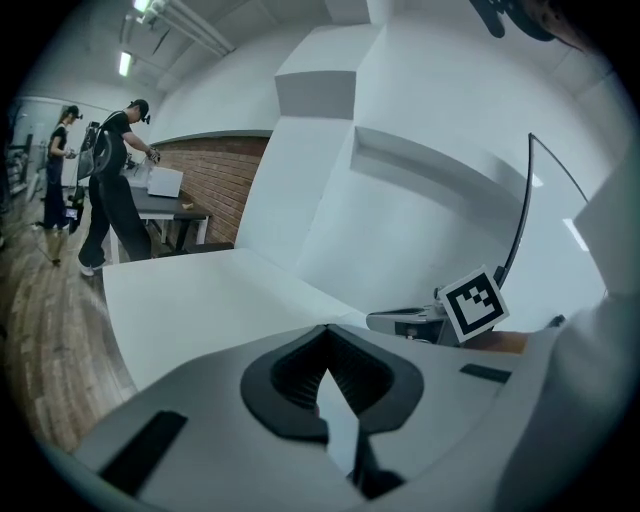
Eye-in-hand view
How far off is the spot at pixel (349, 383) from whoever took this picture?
About 7.8 cm
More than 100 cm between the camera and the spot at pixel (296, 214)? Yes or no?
No
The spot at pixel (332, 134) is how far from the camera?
About 54.0 cm
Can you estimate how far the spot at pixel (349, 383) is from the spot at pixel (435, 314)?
About 15.2 cm
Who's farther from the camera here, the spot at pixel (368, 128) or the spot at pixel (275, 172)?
The spot at pixel (275, 172)
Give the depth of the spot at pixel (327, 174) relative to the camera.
About 56.4 cm
